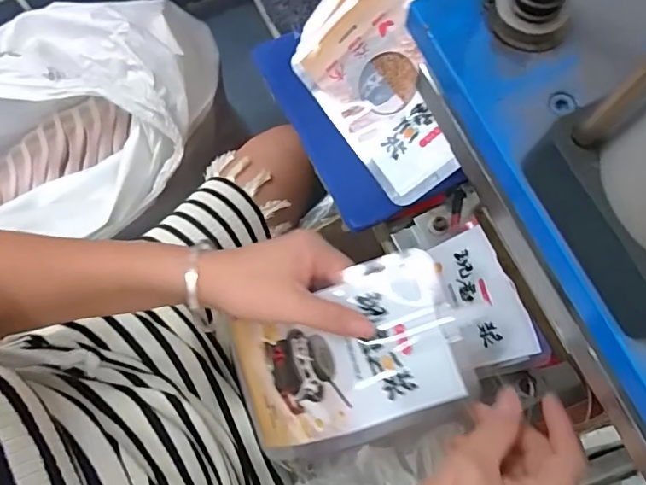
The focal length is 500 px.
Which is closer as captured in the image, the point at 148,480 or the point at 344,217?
the point at 148,480

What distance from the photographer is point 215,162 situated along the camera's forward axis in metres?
0.590

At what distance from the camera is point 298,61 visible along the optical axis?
0.444 metres

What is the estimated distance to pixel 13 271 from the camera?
32.3 cm

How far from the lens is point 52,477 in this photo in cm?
22.3

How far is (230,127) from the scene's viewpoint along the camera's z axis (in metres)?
0.869

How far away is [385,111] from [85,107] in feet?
1.837

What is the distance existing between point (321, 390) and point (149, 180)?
0.457 m

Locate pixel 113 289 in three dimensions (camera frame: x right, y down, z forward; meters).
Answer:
(-0.139, 0.031, 0.334)

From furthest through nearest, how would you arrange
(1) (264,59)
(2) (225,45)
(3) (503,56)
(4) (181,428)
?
(2) (225,45) > (1) (264,59) > (4) (181,428) > (3) (503,56)

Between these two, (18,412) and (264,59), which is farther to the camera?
(264,59)

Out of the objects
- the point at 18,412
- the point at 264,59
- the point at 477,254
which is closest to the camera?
the point at 18,412

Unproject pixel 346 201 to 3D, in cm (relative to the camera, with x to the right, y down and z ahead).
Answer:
(1.9, -3.4, 42.2)

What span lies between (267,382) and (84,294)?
0.138 m

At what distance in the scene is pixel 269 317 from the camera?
319 millimetres

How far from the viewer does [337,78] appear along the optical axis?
17.12 inches

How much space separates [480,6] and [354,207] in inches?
8.89

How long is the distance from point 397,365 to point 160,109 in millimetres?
482

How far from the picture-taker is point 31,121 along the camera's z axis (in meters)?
0.758

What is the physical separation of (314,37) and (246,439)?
15.08 inches

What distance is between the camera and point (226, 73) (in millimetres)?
1238

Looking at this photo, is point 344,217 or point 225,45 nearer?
point 344,217

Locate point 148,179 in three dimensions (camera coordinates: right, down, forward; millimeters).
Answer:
(-237, -85, 681)
